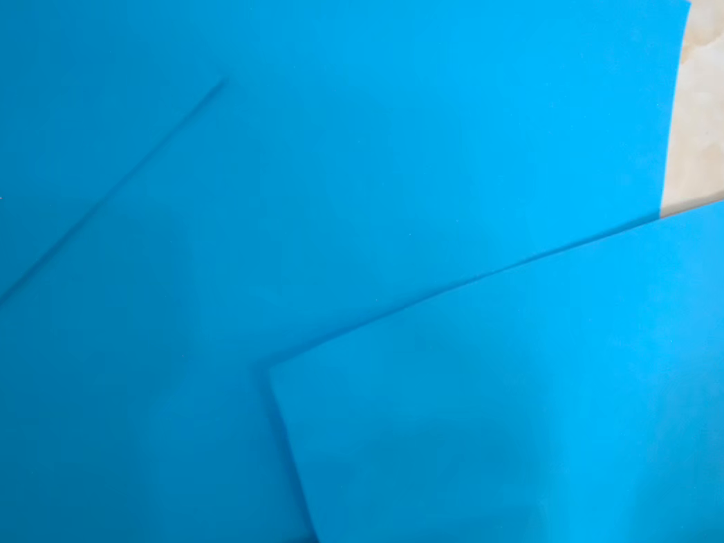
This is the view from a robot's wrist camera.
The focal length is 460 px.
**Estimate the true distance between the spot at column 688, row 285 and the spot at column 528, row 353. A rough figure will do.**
0.07 m

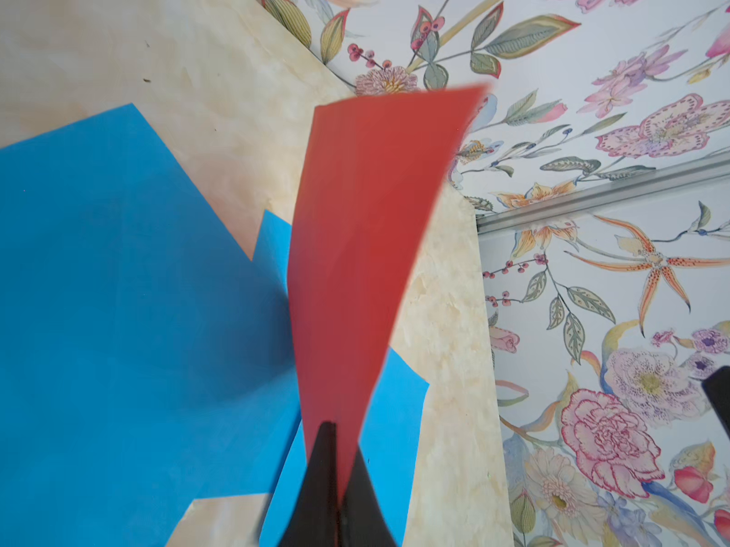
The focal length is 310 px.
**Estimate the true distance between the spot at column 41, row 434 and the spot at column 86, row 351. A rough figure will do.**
0.04 m

